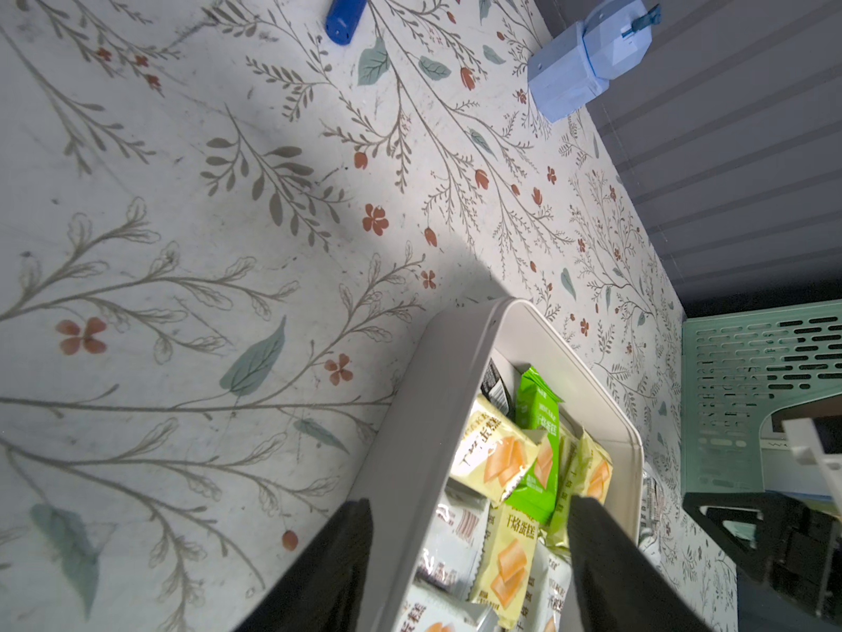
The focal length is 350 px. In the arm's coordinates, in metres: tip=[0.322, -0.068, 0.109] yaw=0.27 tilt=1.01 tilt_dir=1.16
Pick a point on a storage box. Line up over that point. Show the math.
Storage box: pixel (400, 477)
Going straight down, the gripper lands at: (318, 475)
Error right in the picture ≈ 0.021 m
Error up in the picture ≈ 0.000 m
Picture right, in the arm's axes = (cos(yaw), sin(yaw)) = (cos(0.27), sin(0.27)) = (0.964, 0.267)
Picture up, in the arm's axes = (-sin(yaw), cos(yaw)) = (-0.267, 0.964)
Move = error right * picture right + error up * picture up = 0.021 * (0.964, 0.267) + 0.000 * (-0.267, 0.964) = (0.020, 0.006) m
Target = tip + move = (0.322, -0.068) + (0.020, 0.006) = (0.342, -0.062) m
Length of the move = sqrt(0.020^2 + 0.006^2) = 0.021 m
Already lined up (within 0.02 m)? 0.021 >= 0.02, so no
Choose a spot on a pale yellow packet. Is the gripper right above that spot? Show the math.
Pale yellow packet: pixel (495, 455)
Going straight down, the gripper lands at: (318, 475)
Error right in the picture ≈ 0.083 m
Error up in the picture ≈ 0.004 m
Picture right, in the arm's axes = (cos(yaw), sin(yaw)) = (cos(0.27), sin(0.27)) = (0.964, 0.267)
Picture up, in the arm's axes = (-sin(yaw), cos(yaw)) = (-0.267, 0.964)
Move = error right * picture right + error up * picture up = 0.083 * (0.964, 0.267) + 0.004 * (-0.267, 0.964) = (0.079, 0.026) m
Target = tip + move = (0.322, -0.068) + (0.079, 0.026) = (0.401, -0.042) m
Length of the move = sqrt(0.079^2 + 0.026^2) = 0.083 m
Lined up (within 0.02 m)? 0.083 >= 0.02, so no
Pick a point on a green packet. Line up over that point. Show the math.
Green packet: pixel (537, 411)
Going straight down, the gripper lands at: (318, 475)
Error right in the picture ≈ 0.138 m
Error up in the picture ≈ 0.025 m
Picture right, in the arm's axes = (cos(yaw), sin(yaw)) = (cos(0.27), sin(0.27)) = (0.964, 0.267)
Picture up, in the arm's axes = (-sin(yaw), cos(yaw)) = (-0.267, 0.964)
Move = error right * picture right + error up * picture up = 0.138 * (0.964, 0.267) + 0.025 * (-0.267, 0.964) = (0.126, 0.061) m
Target = tip + move = (0.322, -0.068) + (0.126, 0.061) = (0.448, -0.007) m
Length of the move = sqrt(0.126^2 + 0.061^2) = 0.140 m
Already lined up (within 0.02 m)? 0.140 >= 0.02, so no
